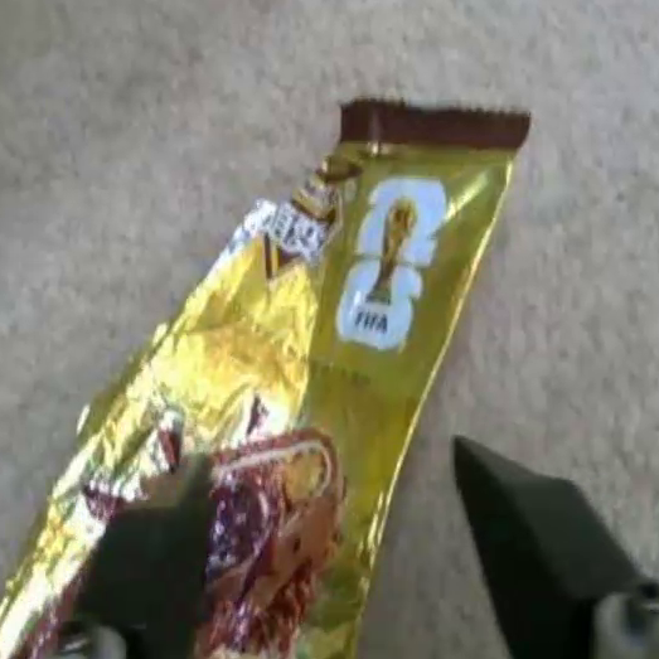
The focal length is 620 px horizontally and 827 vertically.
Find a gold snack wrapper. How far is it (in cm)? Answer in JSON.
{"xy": [294, 368], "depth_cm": 13.3}
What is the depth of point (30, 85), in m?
0.170
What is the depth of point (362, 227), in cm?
14.1
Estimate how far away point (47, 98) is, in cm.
16.9
